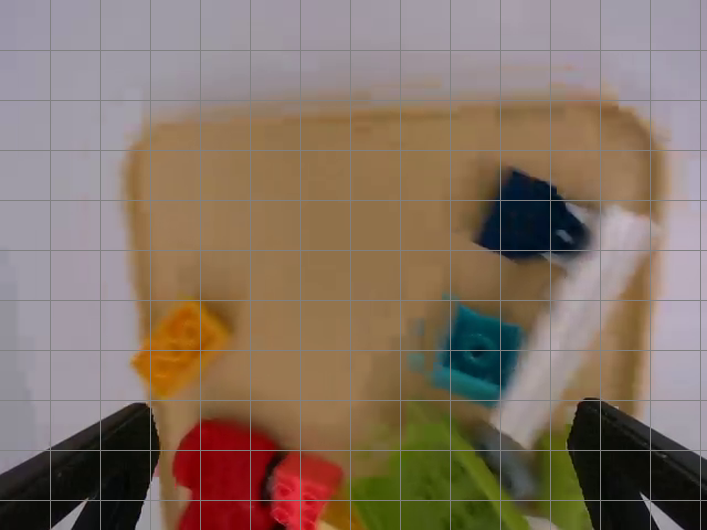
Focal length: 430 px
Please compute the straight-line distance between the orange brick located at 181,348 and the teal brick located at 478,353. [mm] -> 166 mm.
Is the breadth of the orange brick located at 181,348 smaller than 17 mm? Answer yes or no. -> No.
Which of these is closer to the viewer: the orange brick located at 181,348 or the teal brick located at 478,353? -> The teal brick.
